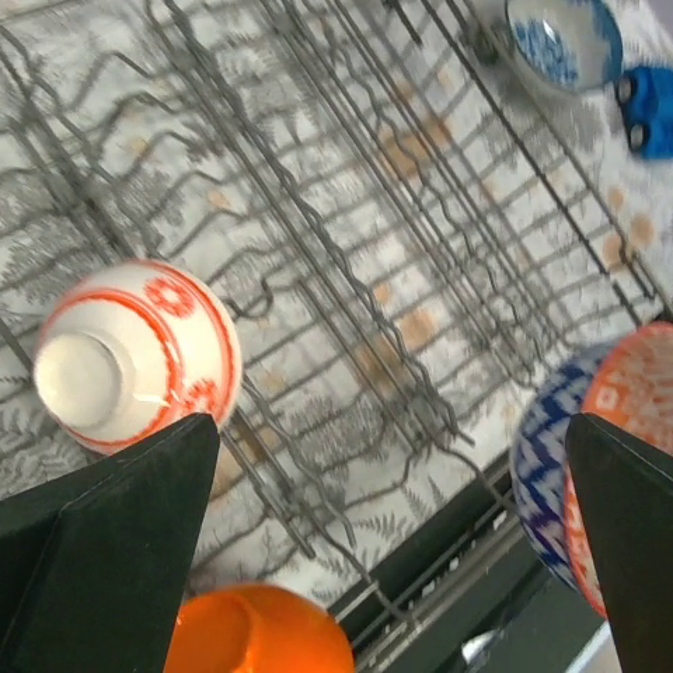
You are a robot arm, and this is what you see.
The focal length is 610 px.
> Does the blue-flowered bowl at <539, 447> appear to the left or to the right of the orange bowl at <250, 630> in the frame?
right
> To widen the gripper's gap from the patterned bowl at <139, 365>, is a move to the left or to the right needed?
right
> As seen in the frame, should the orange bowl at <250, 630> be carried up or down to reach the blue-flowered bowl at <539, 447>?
up
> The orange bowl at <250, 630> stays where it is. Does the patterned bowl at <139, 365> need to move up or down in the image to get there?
down
